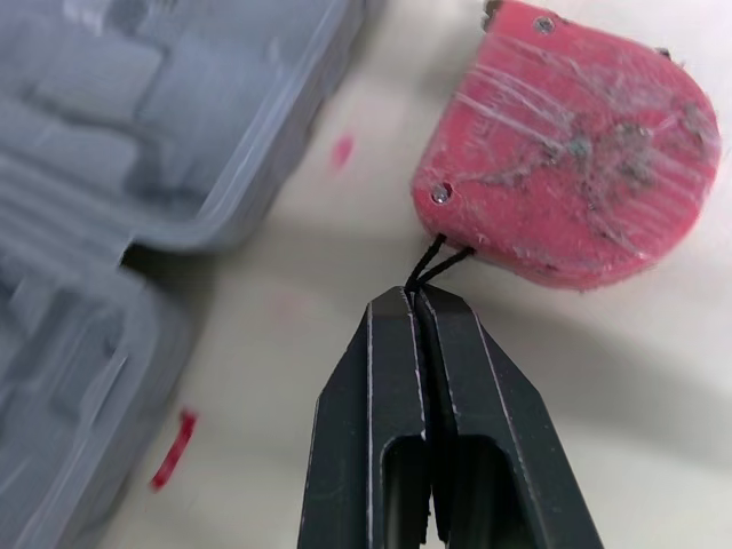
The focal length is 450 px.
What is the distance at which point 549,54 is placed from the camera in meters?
0.094

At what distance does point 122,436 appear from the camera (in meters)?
0.098

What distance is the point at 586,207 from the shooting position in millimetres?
88

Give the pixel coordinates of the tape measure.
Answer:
[579, 159]

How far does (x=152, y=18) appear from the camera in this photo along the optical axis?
0.134 metres

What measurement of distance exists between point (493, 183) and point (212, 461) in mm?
91

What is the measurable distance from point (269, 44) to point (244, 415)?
0.325 feet

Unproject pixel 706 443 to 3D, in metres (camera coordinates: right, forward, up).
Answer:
(0.071, 0.094, -0.035)

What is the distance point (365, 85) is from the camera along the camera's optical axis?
0.396 ft

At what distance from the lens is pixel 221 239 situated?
10.2 cm

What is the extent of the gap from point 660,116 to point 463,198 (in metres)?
0.041

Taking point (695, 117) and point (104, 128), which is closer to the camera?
point (695, 117)

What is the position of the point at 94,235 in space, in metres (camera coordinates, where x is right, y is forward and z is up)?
(-0.066, 0.109, 0.010)

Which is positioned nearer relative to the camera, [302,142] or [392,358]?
[392,358]

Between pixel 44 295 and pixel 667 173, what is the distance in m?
0.145

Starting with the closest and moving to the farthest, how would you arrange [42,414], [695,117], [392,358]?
[392,358]
[695,117]
[42,414]

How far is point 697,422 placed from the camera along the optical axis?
0.312ft

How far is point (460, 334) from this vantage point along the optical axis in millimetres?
74
